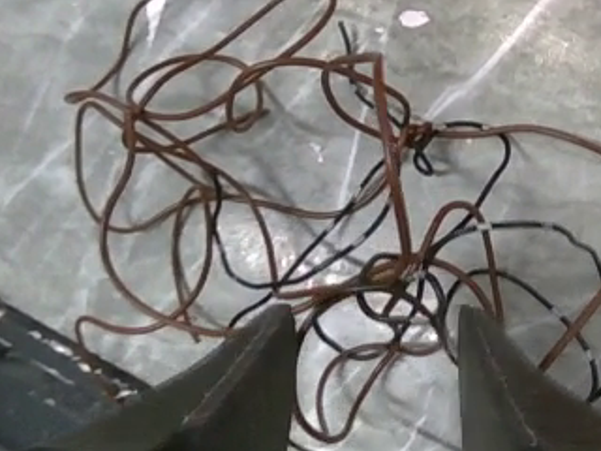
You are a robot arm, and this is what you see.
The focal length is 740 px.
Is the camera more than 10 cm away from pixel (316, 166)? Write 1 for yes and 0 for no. 1
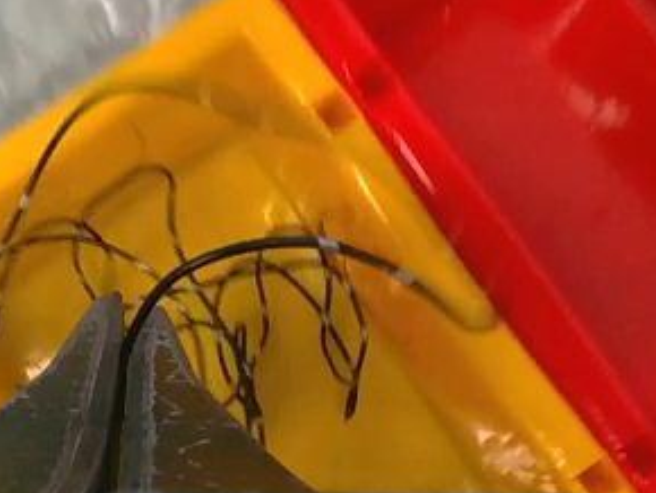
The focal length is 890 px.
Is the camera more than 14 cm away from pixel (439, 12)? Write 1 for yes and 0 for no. 1
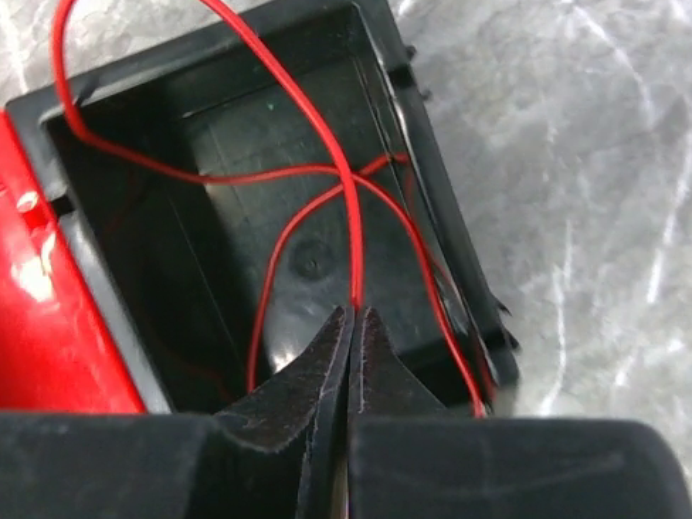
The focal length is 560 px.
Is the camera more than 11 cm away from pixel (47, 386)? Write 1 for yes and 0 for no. 1
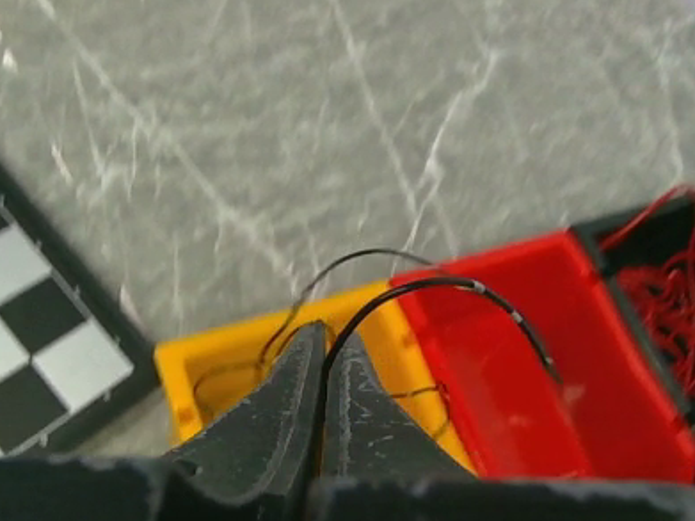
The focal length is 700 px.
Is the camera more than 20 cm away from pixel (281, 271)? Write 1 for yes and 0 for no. 1
